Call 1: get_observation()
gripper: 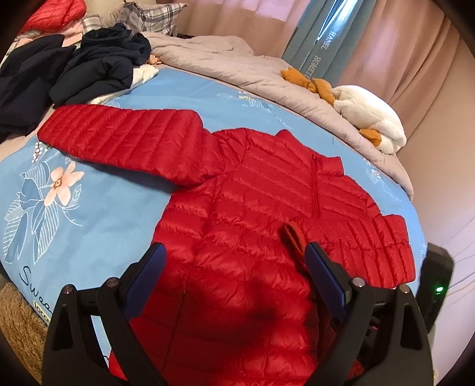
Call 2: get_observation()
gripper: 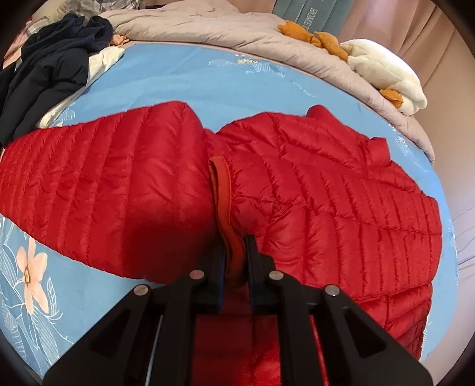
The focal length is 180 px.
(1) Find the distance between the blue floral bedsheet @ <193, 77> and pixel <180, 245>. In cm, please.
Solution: 30.3 centimetres.
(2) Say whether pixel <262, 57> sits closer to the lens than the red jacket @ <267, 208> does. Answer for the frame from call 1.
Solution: Nope.
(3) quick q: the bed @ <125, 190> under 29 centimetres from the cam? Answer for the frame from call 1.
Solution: Yep.
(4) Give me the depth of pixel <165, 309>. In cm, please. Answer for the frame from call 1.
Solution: 14.0 centimetres.
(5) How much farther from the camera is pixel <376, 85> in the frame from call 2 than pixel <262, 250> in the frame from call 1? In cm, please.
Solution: 27.7 centimetres.
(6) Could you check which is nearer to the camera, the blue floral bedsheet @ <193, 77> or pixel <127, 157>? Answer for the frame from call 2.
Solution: Pixel <127, 157>.
